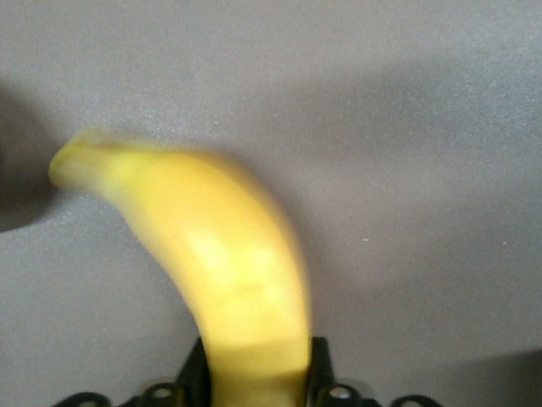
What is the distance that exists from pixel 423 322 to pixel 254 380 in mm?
74

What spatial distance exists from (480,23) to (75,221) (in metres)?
0.168

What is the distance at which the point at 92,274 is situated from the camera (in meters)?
0.166

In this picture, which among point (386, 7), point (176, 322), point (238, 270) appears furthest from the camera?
point (176, 322)

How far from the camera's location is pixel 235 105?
6.02 inches

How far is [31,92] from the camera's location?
0.157 metres

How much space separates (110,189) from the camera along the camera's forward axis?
0.143m

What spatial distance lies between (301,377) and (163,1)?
0.139 m

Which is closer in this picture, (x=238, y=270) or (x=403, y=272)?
(x=238, y=270)

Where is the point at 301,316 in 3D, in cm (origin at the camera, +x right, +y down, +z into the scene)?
(1.0, 3.8, 13.5)

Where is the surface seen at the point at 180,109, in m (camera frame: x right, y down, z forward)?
(-0.033, -0.035, 0.154)

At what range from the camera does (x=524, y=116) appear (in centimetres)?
14.7

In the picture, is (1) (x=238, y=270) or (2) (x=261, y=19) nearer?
(1) (x=238, y=270)

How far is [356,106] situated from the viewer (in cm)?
15.0

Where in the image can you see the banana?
[231, 269]

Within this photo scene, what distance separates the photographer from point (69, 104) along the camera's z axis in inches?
6.16

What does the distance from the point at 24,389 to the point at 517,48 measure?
23.9cm

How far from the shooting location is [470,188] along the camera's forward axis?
152mm
